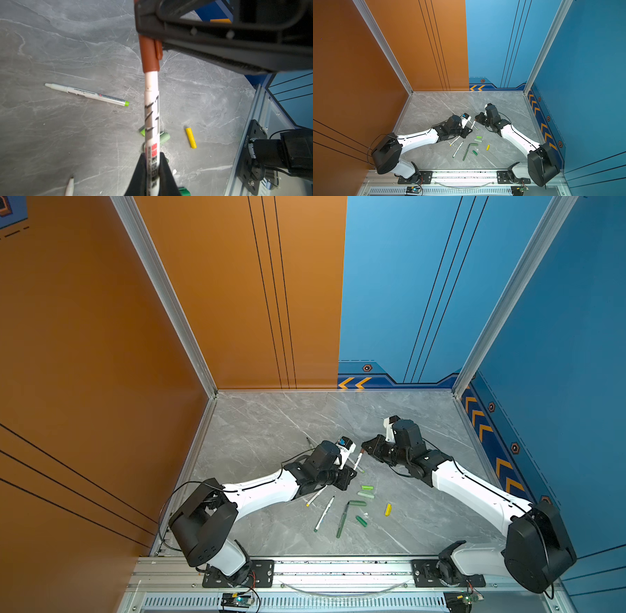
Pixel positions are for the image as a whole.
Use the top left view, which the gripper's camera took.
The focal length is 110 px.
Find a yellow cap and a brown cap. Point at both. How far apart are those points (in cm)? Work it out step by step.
Yellow cap: pixel (190, 138), depth ≈ 24.1 cm
Brown cap: pixel (151, 52), depth ≈ 6.5 cm
Difference in the image plane ≈ 13.9 cm
Depth difference = 24.1 - 6.5 = 17.6 cm
Straight-line distance = sqrt(difference in the image plane^2 + depth difference^2) = sqrt(13.9^2 + 17.6^2) = 22.4 cm
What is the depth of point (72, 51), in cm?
20.4
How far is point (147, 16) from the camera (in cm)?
6.0
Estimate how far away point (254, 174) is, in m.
0.278
